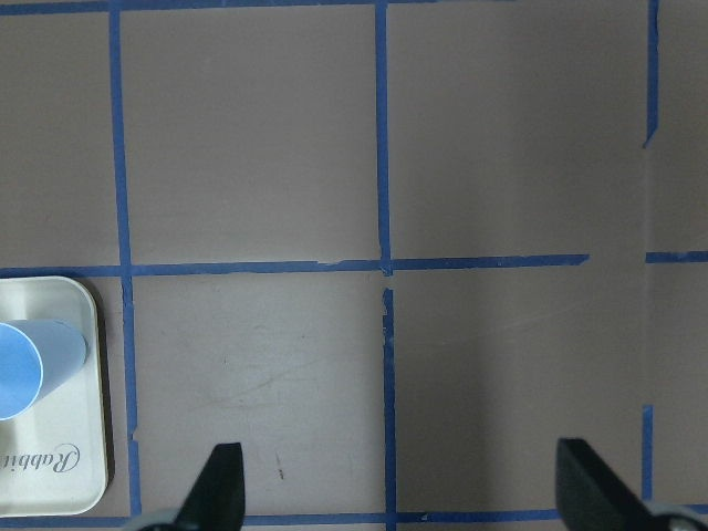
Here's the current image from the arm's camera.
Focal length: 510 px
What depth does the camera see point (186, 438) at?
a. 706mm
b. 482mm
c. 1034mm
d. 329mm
b. 482mm
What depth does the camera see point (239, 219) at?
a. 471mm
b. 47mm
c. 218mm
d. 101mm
a. 471mm
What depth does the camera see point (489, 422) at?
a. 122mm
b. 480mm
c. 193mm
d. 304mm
b. 480mm
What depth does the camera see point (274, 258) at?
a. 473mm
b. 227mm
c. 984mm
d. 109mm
a. 473mm
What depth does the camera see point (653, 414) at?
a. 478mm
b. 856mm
a. 478mm
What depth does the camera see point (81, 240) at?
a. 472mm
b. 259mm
a. 472mm
